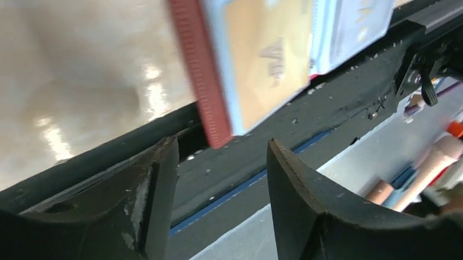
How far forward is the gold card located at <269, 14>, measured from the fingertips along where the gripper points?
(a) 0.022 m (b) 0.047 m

b

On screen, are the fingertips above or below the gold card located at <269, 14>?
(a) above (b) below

b

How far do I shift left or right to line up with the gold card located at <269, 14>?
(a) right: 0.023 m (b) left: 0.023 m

a

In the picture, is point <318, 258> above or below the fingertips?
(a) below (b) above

a

